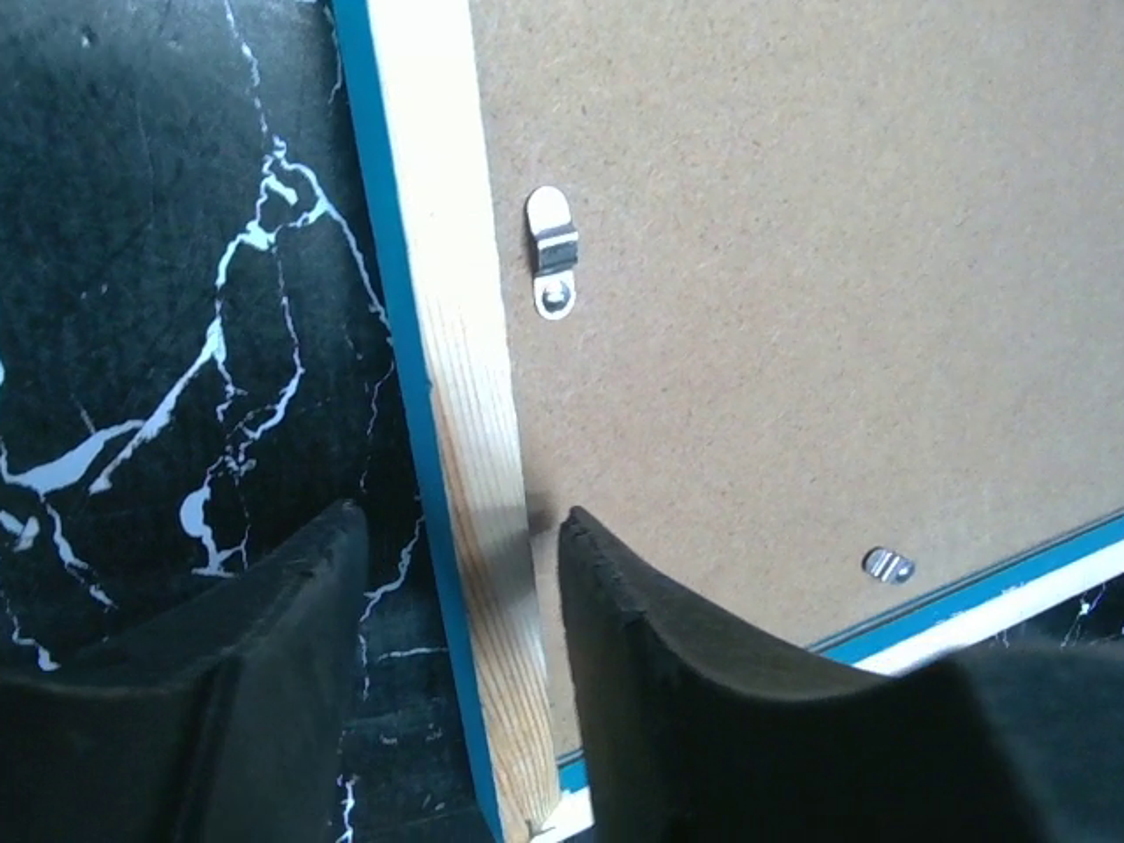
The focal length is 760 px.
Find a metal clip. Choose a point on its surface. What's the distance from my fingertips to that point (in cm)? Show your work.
Where the fingertips would meet: pixel (457, 519), depth ≈ 14.9 cm
Metal clip: pixel (547, 211), depth ≈ 13.3 cm
Ahead = object depth - fingertip depth = 13.3 - 14.9 = -1.6 cm
Right of the fingertips ≈ 1.6 cm
Down from the fingertips ≈ -5.6 cm
Straight-line distance = √(ahead² + right² + down²) = √((-1.6)² + 1.6² + (-5.6)²) = 6.0 cm
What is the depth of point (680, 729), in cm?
6.8
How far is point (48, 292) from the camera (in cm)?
11.6
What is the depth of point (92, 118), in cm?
11.0
